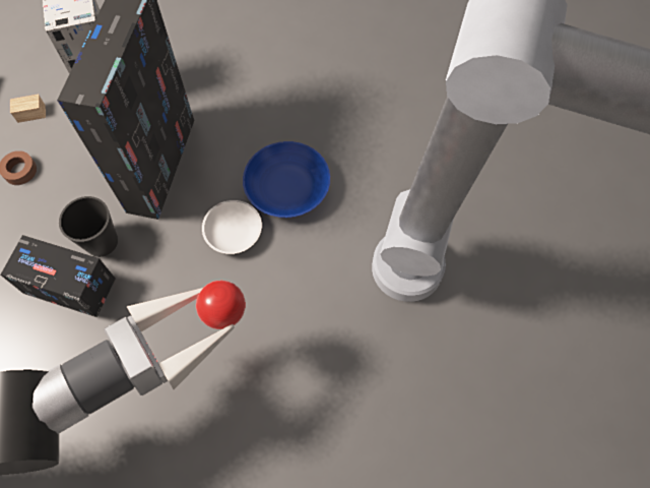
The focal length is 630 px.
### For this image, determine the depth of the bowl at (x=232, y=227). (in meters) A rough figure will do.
0.99 m

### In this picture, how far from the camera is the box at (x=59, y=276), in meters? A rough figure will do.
0.88 m

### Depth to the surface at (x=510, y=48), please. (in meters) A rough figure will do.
0.47 m

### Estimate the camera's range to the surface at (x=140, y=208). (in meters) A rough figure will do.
0.98 m

